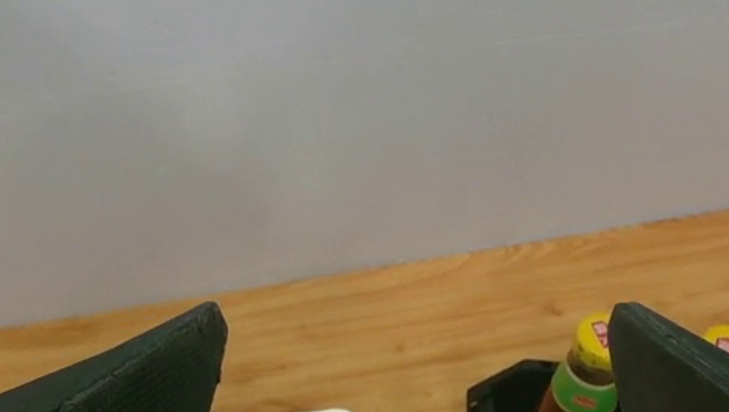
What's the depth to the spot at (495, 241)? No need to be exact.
Approximately 675 millimeters.
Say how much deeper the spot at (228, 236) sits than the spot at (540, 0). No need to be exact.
Approximately 112 millimeters.
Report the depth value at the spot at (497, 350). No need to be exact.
Approximately 593 millimeters.
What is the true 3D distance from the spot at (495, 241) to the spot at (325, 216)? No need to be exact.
Approximately 181 millimeters.
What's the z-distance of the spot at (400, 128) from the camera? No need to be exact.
Approximately 559 millimeters.
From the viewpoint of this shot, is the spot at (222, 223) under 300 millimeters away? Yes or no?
No.
